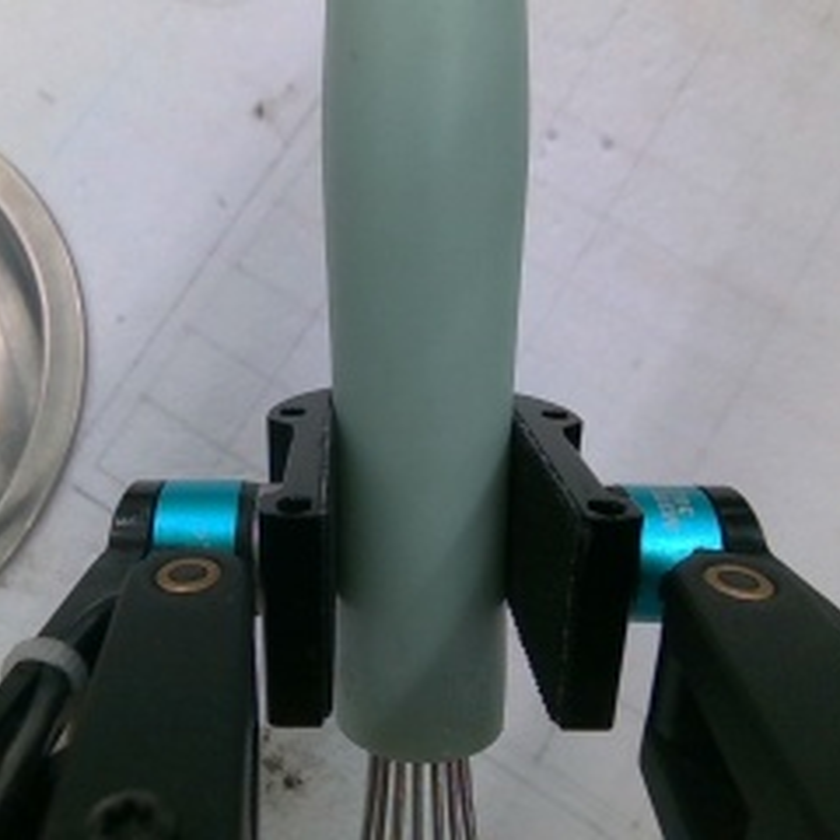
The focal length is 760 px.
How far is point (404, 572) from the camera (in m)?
0.094
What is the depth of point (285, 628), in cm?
7.8
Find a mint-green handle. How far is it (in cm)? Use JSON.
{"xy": [428, 57], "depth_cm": 7.6}
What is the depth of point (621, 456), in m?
0.176
